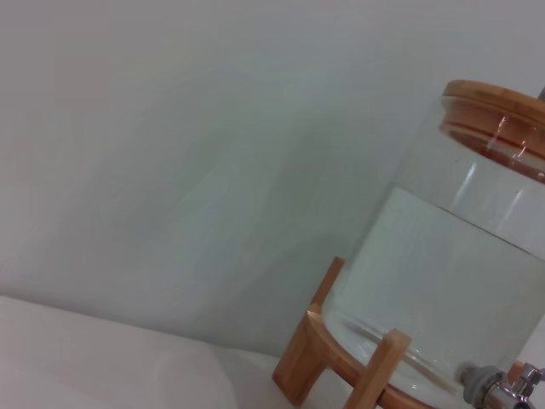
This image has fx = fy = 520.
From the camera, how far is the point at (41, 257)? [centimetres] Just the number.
44.9
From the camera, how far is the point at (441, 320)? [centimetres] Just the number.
37.1
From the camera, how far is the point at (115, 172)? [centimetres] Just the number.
44.6
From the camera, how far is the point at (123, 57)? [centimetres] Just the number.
41.8
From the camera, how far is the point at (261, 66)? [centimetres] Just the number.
45.6
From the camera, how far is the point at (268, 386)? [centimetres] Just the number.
50.4
